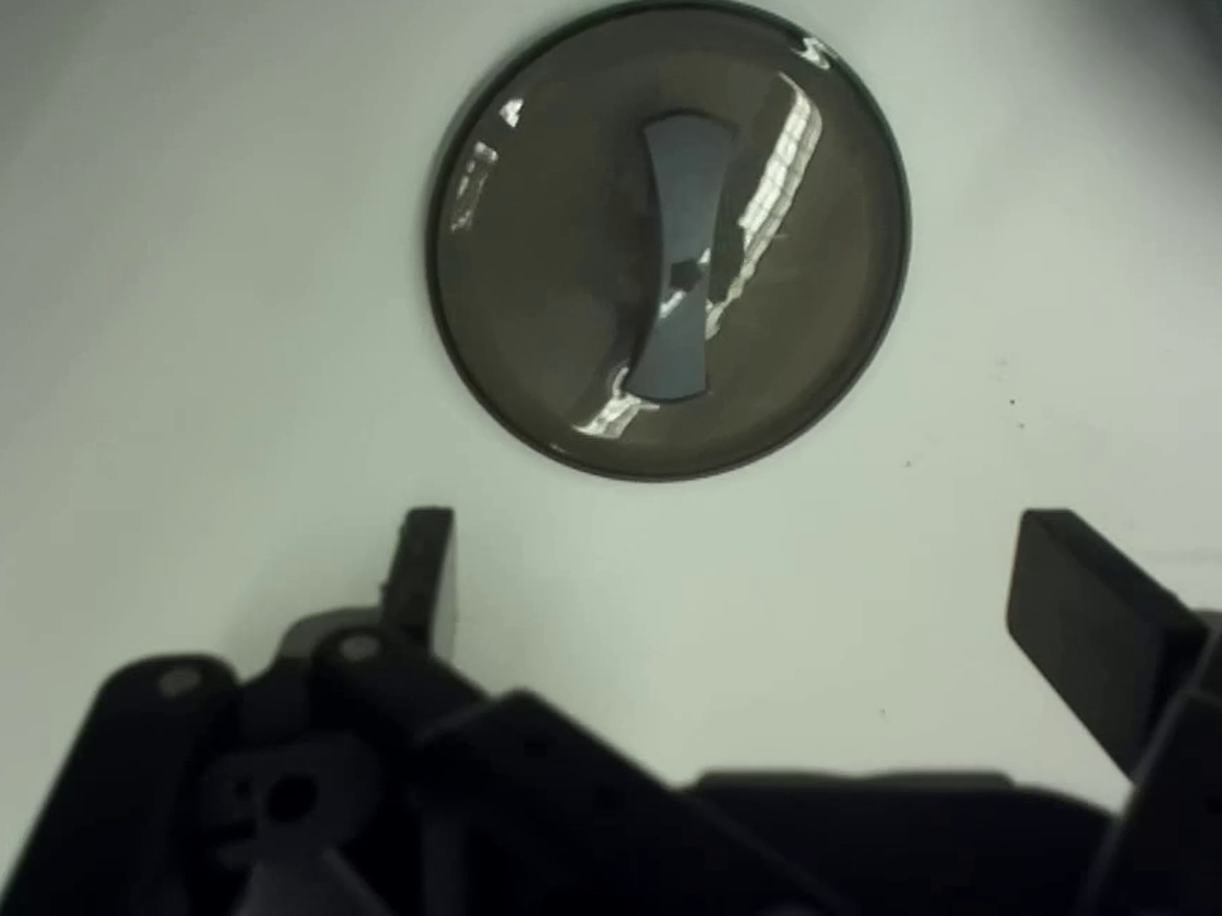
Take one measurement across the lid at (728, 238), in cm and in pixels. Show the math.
Real size ≈ 11.3 cm
Opposite edges: (429, 238), (906, 238)
Size in the image = 906 - 429 = 477 px
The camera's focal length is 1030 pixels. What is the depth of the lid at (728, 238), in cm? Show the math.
Distance = focal length * real size / size in the image = 1030 * 11.3 / 477 = 24.4 cm
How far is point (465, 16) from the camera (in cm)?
21.8
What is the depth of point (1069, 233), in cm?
24.9
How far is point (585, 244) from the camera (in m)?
0.24
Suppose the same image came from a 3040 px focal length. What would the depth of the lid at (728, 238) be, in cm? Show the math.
Distance = focal length * real size / size in the image = 3040 * 11.3 / 477 = 72.0 cm
